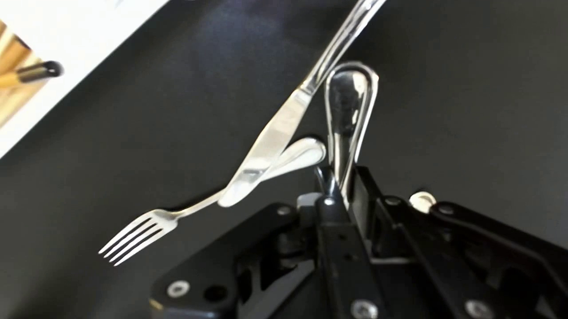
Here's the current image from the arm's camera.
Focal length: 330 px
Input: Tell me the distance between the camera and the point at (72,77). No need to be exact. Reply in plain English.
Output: Maybe 18 cm.
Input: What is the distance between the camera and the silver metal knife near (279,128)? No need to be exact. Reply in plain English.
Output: Somewhere near 21 cm.
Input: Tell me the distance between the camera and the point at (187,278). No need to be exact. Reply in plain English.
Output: 9 cm.
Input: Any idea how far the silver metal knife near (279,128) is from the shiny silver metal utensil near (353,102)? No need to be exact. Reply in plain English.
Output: 6 cm
